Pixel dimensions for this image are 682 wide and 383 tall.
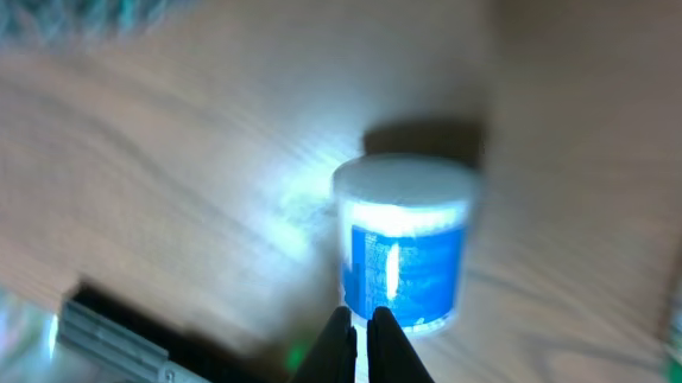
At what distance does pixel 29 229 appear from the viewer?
34.3cm

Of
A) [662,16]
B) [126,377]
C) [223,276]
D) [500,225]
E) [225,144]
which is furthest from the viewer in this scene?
[126,377]

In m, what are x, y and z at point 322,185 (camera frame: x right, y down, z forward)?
(-0.012, -0.004, 0.266)

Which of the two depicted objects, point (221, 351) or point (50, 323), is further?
point (50, 323)

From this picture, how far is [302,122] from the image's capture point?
9.94 inches

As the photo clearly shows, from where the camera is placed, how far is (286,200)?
27.7 cm

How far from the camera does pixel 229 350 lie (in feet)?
1.137

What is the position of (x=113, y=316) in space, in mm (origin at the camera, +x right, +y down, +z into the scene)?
(-201, 111, 347)

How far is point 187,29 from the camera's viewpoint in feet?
0.809

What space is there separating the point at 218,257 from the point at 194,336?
0.093m

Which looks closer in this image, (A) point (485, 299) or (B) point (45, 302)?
(A) point (485, 299)

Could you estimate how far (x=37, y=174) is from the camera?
318 mm

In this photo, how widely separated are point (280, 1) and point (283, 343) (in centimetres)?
26.2

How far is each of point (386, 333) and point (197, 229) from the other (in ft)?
0.842

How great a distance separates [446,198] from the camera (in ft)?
0.593

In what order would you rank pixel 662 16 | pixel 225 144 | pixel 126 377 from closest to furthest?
pixel 662 16 < pixel 225 144 < pixel 126 377

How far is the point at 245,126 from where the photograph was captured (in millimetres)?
262

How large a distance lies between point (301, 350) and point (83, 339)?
196 millimetres

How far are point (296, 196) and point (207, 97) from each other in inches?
3.49

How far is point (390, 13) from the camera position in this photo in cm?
21.7

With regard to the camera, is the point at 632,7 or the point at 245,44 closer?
the point at 632,7

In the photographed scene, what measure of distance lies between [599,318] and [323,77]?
0.247m

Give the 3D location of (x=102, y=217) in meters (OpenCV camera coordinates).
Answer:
(-0.193, 0.021, 0.320)
